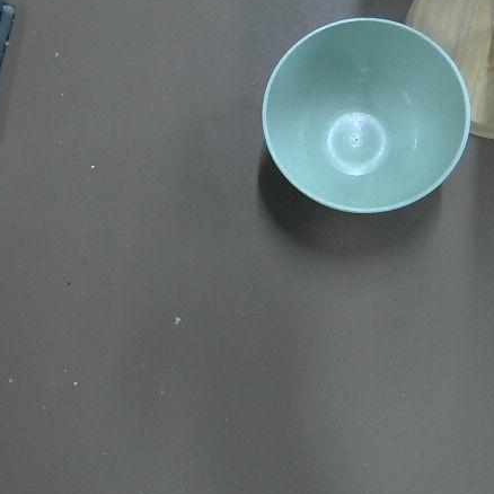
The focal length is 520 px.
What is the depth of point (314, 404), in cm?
37.0
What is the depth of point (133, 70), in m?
0.420
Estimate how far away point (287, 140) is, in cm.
36.6
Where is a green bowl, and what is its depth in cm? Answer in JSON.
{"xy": [365, 113], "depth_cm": 39.0}
